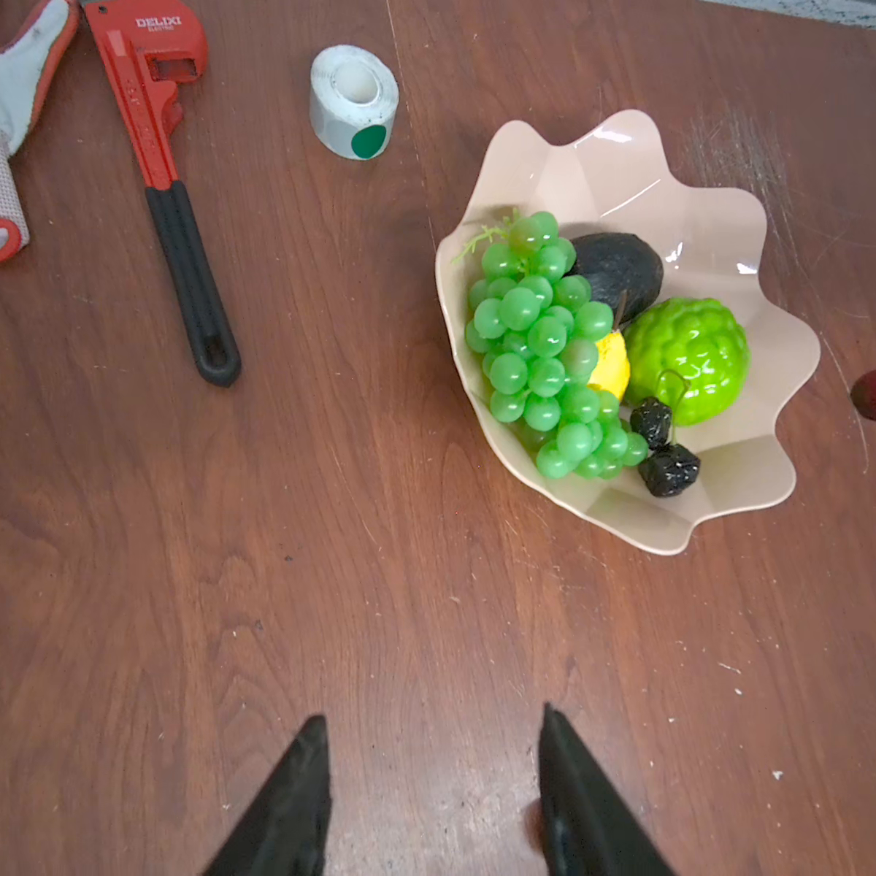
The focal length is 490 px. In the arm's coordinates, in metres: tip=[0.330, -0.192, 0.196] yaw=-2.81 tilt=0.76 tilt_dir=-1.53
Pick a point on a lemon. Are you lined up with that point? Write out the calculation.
Lemon: at (612, 369)
Where the gripper would land, going straight down: (344, 640)
Gap right in the picture ~ 0.142 m
Gap up in the picture ~ 0.138 m
Picture right, in the arm's axes = (cos(yaw), sin(yaw)) = (cos(-2.81), sin(-2.81)) = (-0.946, -0.326)
Picture up, in the arm's axes = (-sin(yaw), cos(yaw)) = (0.326, -0.946)
Move = gap right * picture right + gap up * picture up = 0.142 * (-0.946, -0.326) + 0.138 * (0.326, -0.946) = (-0.089, -0.177) m
New position = tip + move = (0.330, -0.192) + (-0.089, -0.177) = (0.241, -0.369) m
Distance to move = sqrt((-0.089)**2 + (-0.177)**2) = 0.198 m
Lined up (within 0.02 m)? 0.198 >= 0.02, so no
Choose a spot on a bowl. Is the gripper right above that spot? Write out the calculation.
Bowl: at (603, 180)
Where the gripper would land, going straight down: (344, 640)
Gap right in the picture ~ 0.157 m
Gap up in the picture ~ 0.274 m
Picture right, in the arm's axes = (cos(yaw), sin(yaw)) = (cos(-2.81), sin(-2.81)) = (-0.946, -0.326)
Picture up, in the arm's axes = (-sin(yaw), cos(yaw)) = (0.326, -0.946)
Move = gap right * picture right + gap up * picture up = 0.157 * (-0.946, -0.326) + 0.274 * (0.326, -0.946) = (-0.059, -0.310) m
New position = tip + move = (0.330, -0.192) + (-0.059, -0.310) = (0.271, -0.502) m
Distance to move = sqrt((-0.059)**2 + (-0.310)**2) = 0.316 m
Lined up (within 0.02 m)? 0.316 >= 0.02, so no
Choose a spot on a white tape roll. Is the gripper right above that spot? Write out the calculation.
White tape roll: at (355, 95)
Where the gripper would land, going straight down: (344, 640)
Gap right in the picture ~ -0.008 m, after correcting for the viewing angle (in raw pixels, the point is right of the landing spot)
Gap up in the picture ~ 0.314 m
Picture right, in the arm's axes = (cos(yaw), sin(yaw)) = (cos(-2.81), sin(-2.81)) = (-0.946, -0.326)
Picture up, in the arm's axes = (-sin(yaw), cos(yaw)) = (0.326, -0.946)
Move = gap right * picture right + gap up * picture up = -0.008 * (-0.946, -0.326) + 0.314 * (0.326, -0.946) = (0.110, -0.294) m
New position = tip + move = (0.330, -0.192) + (0.110, -0.294) = (0.440, -0.486) m
Distance to move = sqrt(0.110**2 + (-0.294)**2) = 0.314 m
Lined up (within 0.02 m)? 0.314 >= 0.02, so no
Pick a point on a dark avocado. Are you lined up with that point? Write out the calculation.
Dark avocado: at (622, 269)
Where the gripper would land, going straight down: (344, 640)
Gap right in the picture ~ 0.152 m
Gap up in the picture ~ 0.199 m
Picture right, in the arm's axes = (cos(yaw), sin(yaw)) = (cos(-2.81), sin(-2.81)) = (-0.946, -0.326)
Picture up, in the arm's axes = (-sin(yaw), cos(yaw)) = (0.326, -0.946)
Move = gap right * picture right + gap up * picture up = 0.152 * (-0.946, -0.326) + 0.199 * (0.326, -0.946) = (-0.079, -0.238) m
New position = tip + move = (0.330, -0.192) + (-0.079, -0.238) = (0.251, -0.430) m
Distance to move = sqrt((-0.079)**2 + (-0.238)**2) = 0.251 m
Lined up (within 0.02 m)? 0.251 >= 0.02, so no
